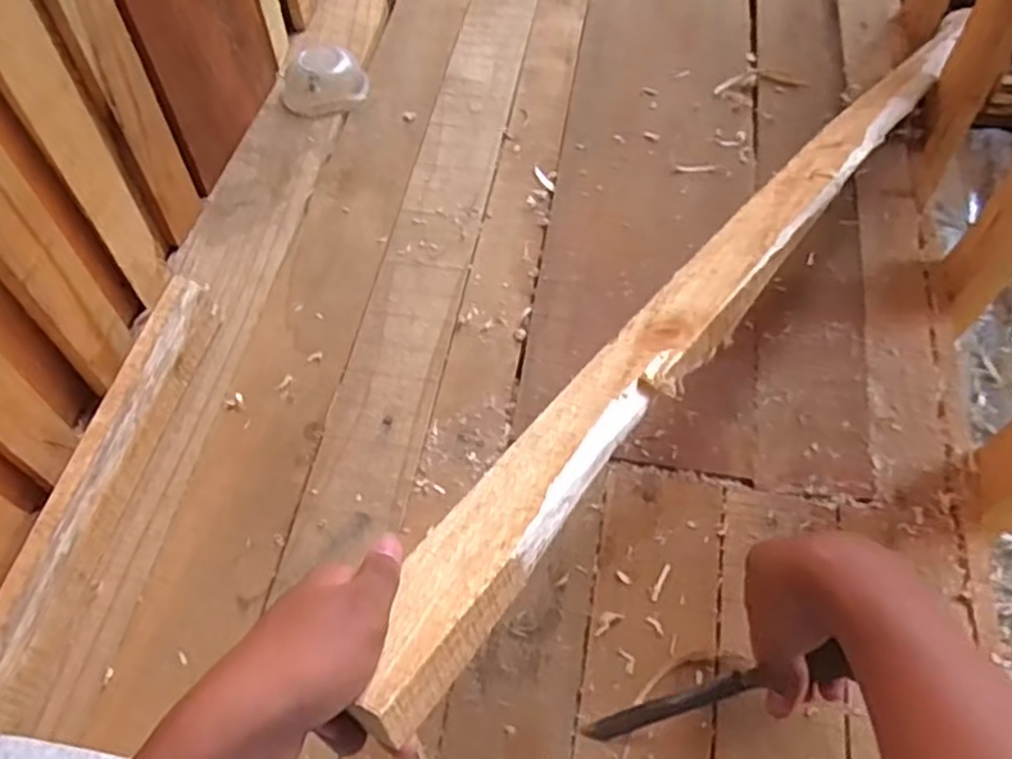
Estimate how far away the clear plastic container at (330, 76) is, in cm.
88.0
